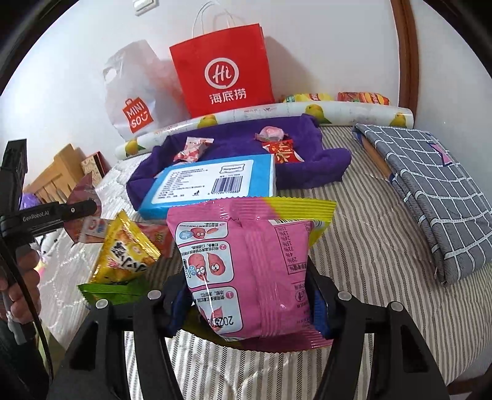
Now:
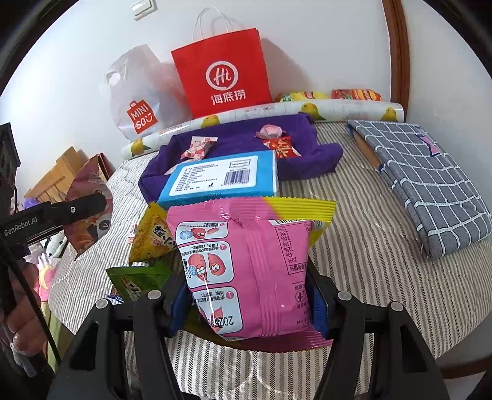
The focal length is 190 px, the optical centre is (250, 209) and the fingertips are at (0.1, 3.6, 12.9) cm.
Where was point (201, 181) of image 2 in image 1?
[186, 188]
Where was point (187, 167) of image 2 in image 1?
[174, 171]
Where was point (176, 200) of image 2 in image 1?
[158, 209]
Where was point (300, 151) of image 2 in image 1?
[303, 156]
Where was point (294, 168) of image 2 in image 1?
[295, 176]
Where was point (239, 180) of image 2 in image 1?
[229, 189]
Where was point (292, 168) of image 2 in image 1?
[293, 176]
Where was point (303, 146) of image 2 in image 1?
[306, 150]
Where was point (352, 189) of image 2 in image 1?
[360, 201]
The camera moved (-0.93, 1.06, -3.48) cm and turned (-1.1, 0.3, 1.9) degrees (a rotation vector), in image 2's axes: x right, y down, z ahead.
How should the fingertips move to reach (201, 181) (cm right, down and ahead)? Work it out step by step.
Same point in image 1: (186, 188)
Lens distortion: small
Corrected for the turn = (186, 188) rotated by (1.1, -0.3, -1.9) degrees = (184, 186)
Shift in x = 184 − 201 = -17 px
Pixels from centre = 184 − 250 = -66 px
Depth = (focal length × move right − pixels from centre × move ahead) ÷ shift = (190 × (-0.93) − (-66) × (-3.48)) ÷ (-17) = (-176.7 − 229.68) ÷ (-17) = -406.38 ÷ (-17) = 23.9 cm
Right of the camera ≈ -6.3 cm
Down from the camera ≈ -3.6 cm
From the fingertips = (right, down, depth) − fingertips = (-6.3, -3.6, 23.9) − (0.1, 3.6, 12.9) = (-6.4, -7.2, 11.0) cm
If I closed now, would that point be between the fingertips? no
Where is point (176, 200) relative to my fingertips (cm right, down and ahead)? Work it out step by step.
Same point in image 1: (158, 209)
Lens distortion: too large to triangulate
Estimated depth ≈ 22.4 cm
Right of the camera ≈ -9.1 cm
Down from the camera ≈ -1.0 cm
From the fingertips = (right, down, depth) − fingertips = (-9.1, -1.0, 22.4) − (0.1, 3.6, 12.9) = (-9.2, -4.6, 9.5) cm
If I closed now, would that point be between the fingertips? no
